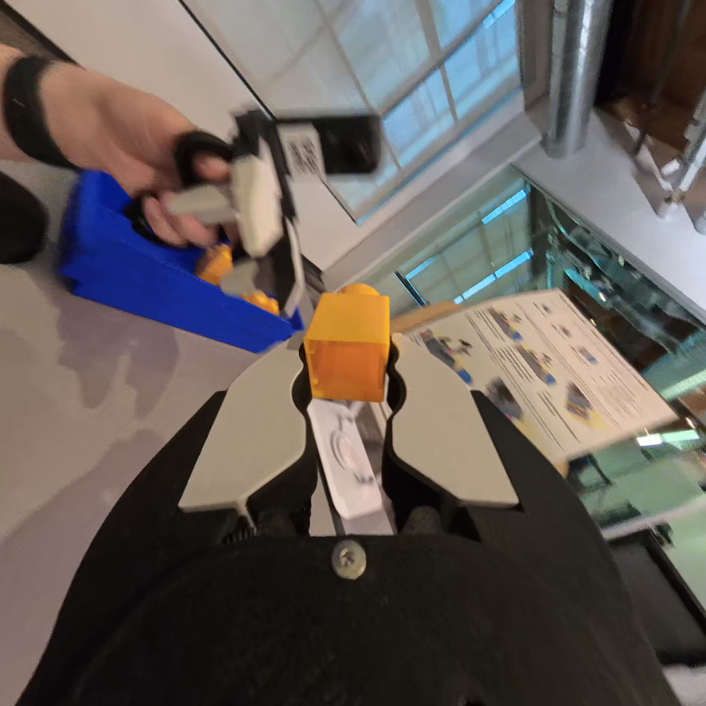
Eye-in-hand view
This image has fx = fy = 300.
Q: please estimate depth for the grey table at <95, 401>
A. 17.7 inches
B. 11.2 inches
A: B. 11.2 inches
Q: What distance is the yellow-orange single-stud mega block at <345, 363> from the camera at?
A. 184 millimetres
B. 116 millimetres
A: B. 116 millimetres
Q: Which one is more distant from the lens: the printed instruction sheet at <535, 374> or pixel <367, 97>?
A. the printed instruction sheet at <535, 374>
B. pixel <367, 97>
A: B. pixel <367, 97>
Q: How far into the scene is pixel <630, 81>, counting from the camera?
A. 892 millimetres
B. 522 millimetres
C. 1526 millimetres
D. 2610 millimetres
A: D. 2610 millimetres
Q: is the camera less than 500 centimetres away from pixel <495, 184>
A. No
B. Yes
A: B. Yes
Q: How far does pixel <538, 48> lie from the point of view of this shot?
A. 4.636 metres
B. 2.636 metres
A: B. 2.636 metres
